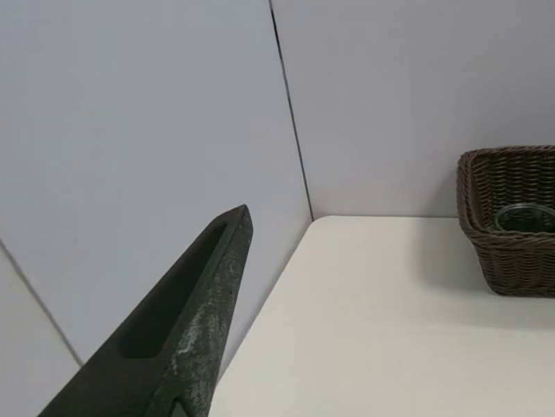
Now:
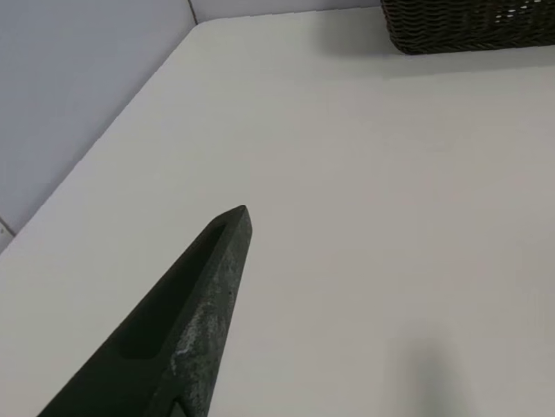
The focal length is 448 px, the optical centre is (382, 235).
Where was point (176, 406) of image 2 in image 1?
on the gripper
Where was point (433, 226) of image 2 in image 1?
out of view
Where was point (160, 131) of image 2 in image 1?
[278, 365]
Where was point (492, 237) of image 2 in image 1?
out of view
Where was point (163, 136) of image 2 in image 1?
[281, 373]
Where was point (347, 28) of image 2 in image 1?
[443, 244]
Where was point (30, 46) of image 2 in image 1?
hidden
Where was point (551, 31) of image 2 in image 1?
out of view
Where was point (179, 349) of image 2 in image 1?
on the gripper
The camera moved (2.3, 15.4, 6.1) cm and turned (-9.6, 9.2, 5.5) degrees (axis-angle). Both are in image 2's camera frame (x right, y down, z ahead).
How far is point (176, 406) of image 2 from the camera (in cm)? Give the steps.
In image 1: it moves with the camera, so can't triangulate
Estimated depth ~ 7.3 cm
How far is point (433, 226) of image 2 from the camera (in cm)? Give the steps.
In image 1: out of view, so can't triangulate
Estimated depth ~ 26.2 cm
